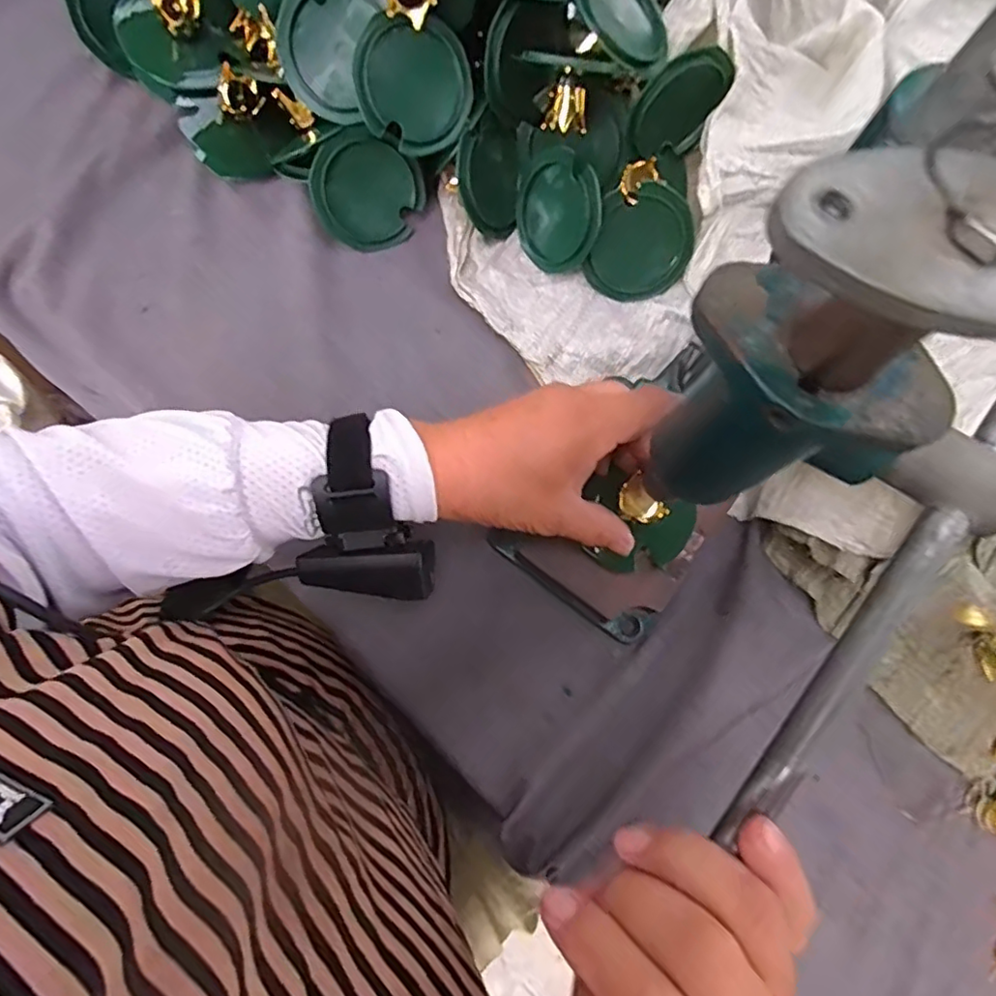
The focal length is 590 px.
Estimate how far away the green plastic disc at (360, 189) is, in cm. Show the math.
Opposite edges: (363, 126), (363, 251)
Actual size ≈ 8.7 cm
Size in pixels = 251 − 126 = 125 px
Depth = focal length × actual size / size in pixels = 590 × 8.7 / 125 = 41.1 cm
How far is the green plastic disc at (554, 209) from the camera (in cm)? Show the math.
Opposite edges: (559, 145), (559, 274)
Actual size ≈ 8.9 cm
Size in pixels = 274 − 145 = 129 px
Depth = focal length × actual size / size in pixels = 590 × 8.9 / 129 = 40.7 cm
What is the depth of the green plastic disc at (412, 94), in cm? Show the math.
Opposite edges: (428, 15), (428, 155)
Actual size ≈ 8.7 cm
Size in pixels = 155 − 15 = 140 px
Depth = focal length × actual size / size in pixels = 590 × 8.7 / 140 = 36.7 cm
